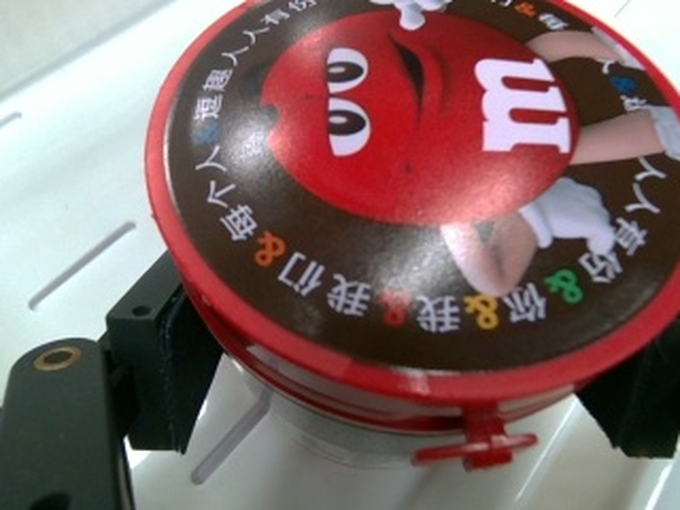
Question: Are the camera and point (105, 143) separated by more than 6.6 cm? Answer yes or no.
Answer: yes

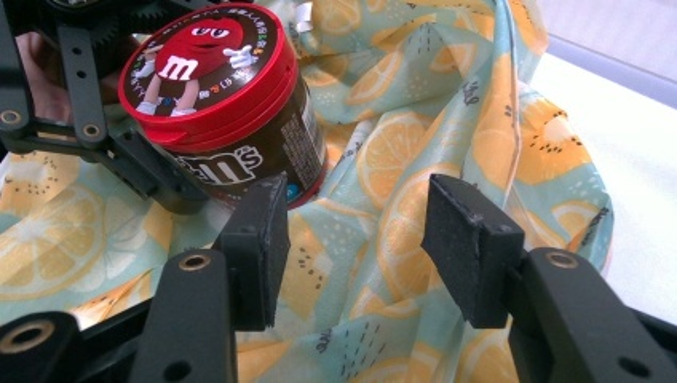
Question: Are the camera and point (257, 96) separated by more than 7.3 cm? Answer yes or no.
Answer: yes

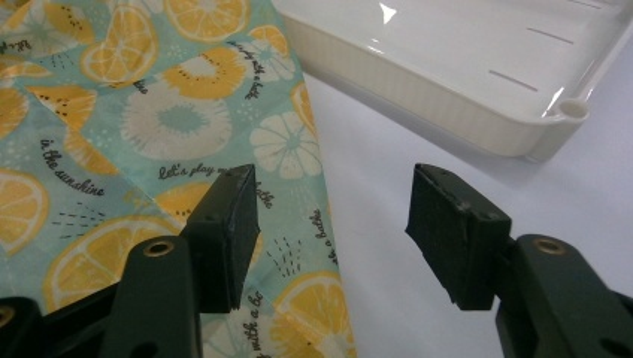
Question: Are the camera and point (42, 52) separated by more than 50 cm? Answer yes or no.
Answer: no

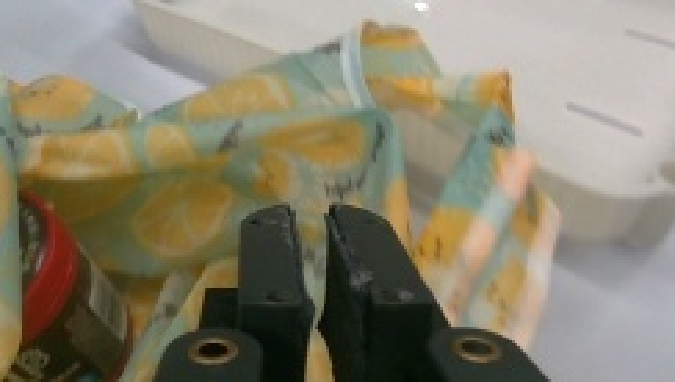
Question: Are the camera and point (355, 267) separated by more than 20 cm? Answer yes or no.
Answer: no

